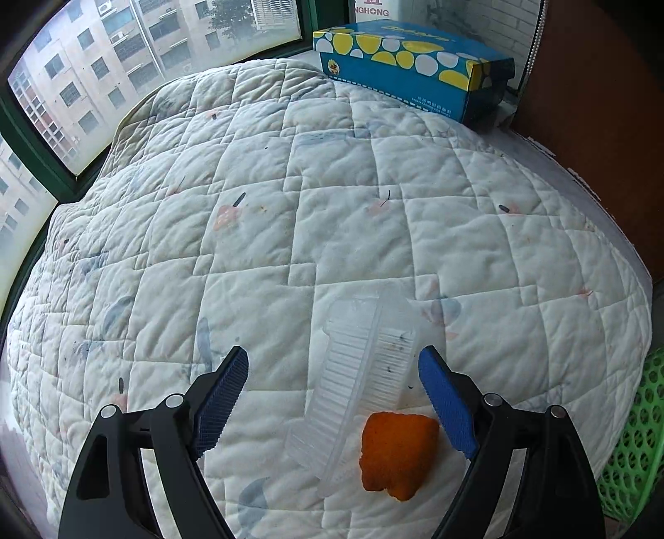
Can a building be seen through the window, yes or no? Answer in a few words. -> Yes, a building is visible.
How do the orange chunk seen at x=396, y=454 and the surface at x=300, y=120 compare, which is closer to the camera? -> the orange chunk seen at x=396, y=454
Please give distance of the orange chunk seen at x=396, y=454 from the surface at x=455, y=219. -> 15.2 centimeters
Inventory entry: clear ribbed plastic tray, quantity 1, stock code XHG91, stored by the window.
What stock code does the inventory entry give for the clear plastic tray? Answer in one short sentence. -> The stock code is XHG91.
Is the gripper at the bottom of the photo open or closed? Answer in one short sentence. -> The gripper is open.
Could you estimate how far the white quilt seen at x=257, y=232 is from the camera? -> 17.3 centimeters
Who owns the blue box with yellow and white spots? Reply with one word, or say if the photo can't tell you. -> Unknown
